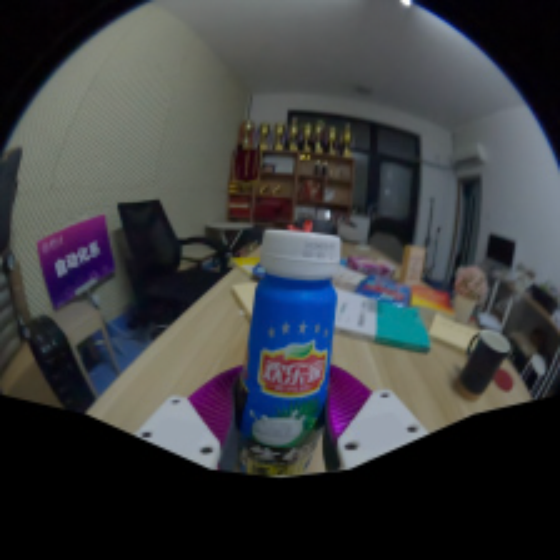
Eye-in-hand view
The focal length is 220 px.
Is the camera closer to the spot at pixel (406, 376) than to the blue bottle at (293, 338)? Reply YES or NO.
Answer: NO.
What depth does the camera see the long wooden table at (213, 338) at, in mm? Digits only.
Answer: 374
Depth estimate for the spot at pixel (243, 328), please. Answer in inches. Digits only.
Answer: 16
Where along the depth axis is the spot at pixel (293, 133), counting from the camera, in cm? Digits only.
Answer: 279
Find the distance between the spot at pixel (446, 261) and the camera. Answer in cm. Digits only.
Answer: 323
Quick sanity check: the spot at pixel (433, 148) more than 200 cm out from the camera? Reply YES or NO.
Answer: YES.
